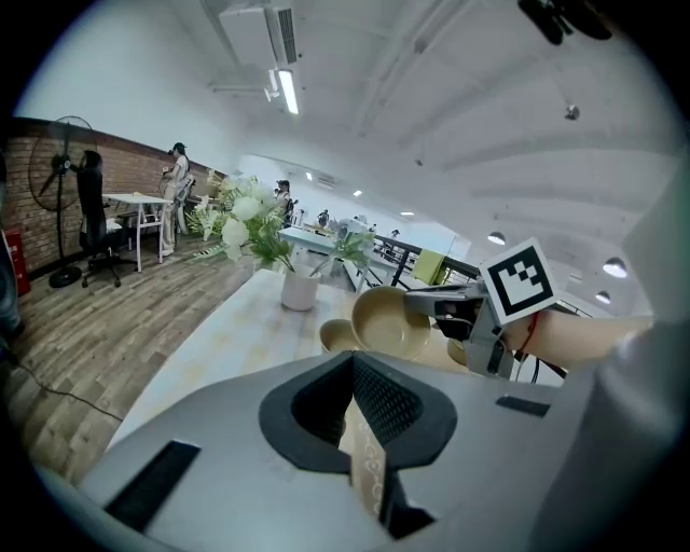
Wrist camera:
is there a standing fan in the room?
Yes, on the left.
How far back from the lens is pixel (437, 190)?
3.7m
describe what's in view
A gripper's-eye view of a table with a vase of white flowers and some tan bowls, a second gripper with a square marker on the right, and a large room with people, desks and a fan behind.
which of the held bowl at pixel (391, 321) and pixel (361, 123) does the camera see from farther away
Pixel (361, 123)
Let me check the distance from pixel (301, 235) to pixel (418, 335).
1.5m
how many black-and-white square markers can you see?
One.
